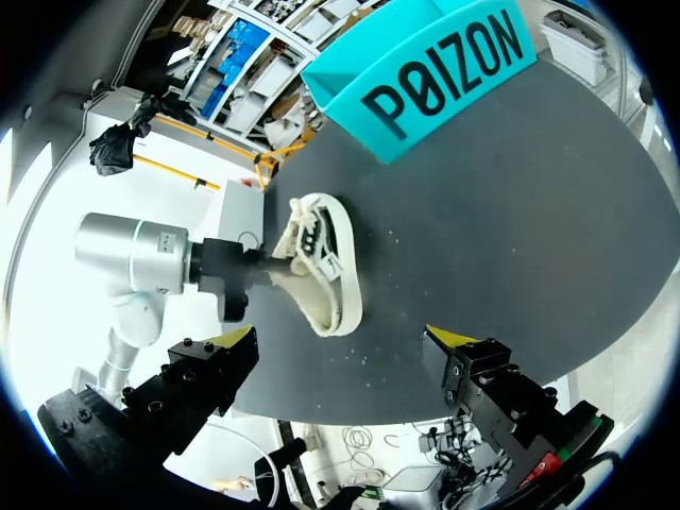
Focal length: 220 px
Prompt: Tell me: pixel (174, 198) or pixel (452, 141), which is nearer the camera?
Response: pixel (452, 141)

Prompt: What's the camera's distance to the shoe near (318, 267) in millimetres? Number only.
Response: 325

Prompt: 600 mm — is pixel (193, 278) closer than that to the camera? Write 1 for yes and 0 for no.
Response: 1

Prompt: In this picture, how far from the camera is pixel (281, 109) in millimetres? Number only.
Response: 2041

Prompt: Estimate how far from the lens pixel (245, 134) is. (in millimetres) Number only.
Response: 2051

Prompt: Which one is deeper in the image, pixel (255, 281) or pixel (202, 328)?
Response: pixel (202, 328)

